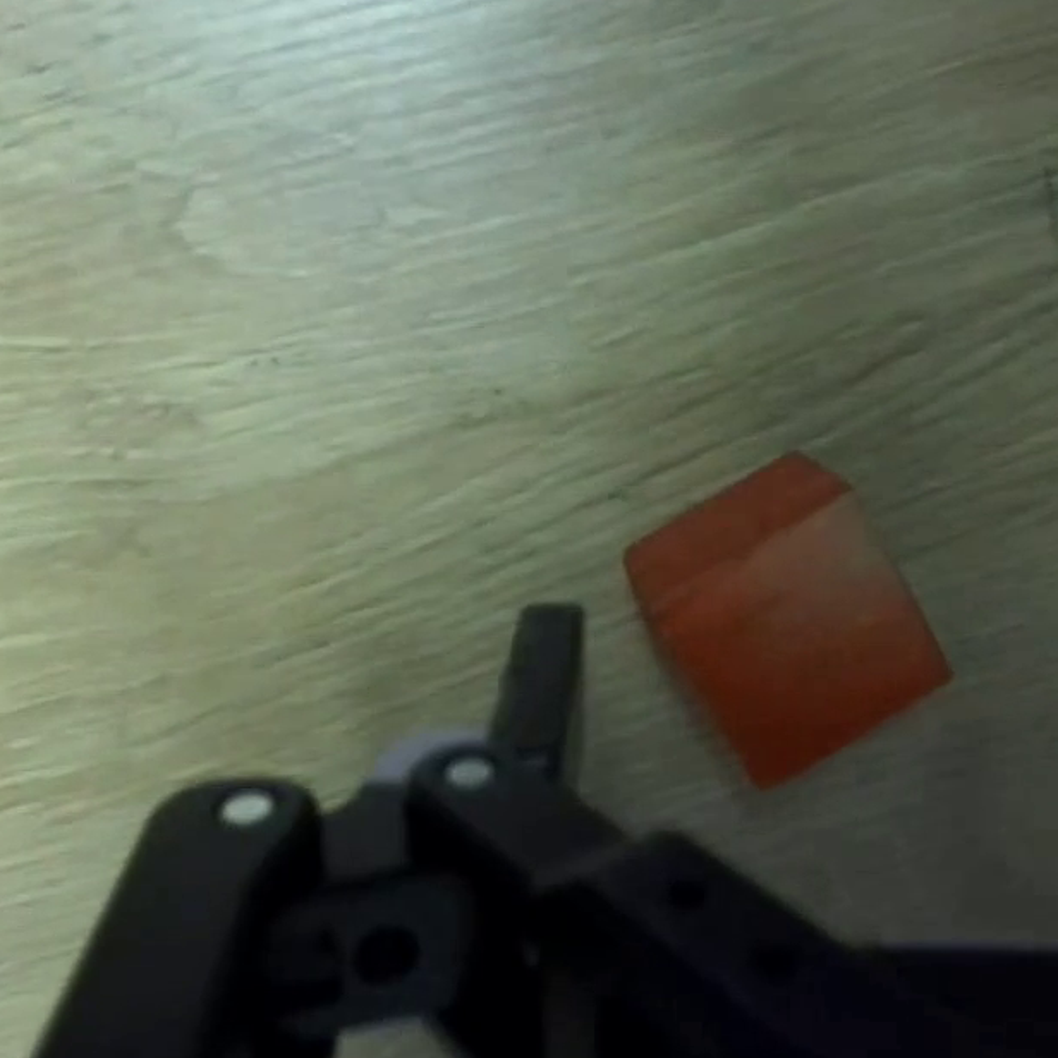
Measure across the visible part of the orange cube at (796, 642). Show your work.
Real size ≈ 5.1 cm
Edge pixels: (710, 498), (854, 740)
Size in pixels = sqrt((854 - 710)^2 + (740 - 498)^2) = 282 px
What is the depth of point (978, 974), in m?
0.10
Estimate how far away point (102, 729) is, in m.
0.23
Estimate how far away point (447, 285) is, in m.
0.22
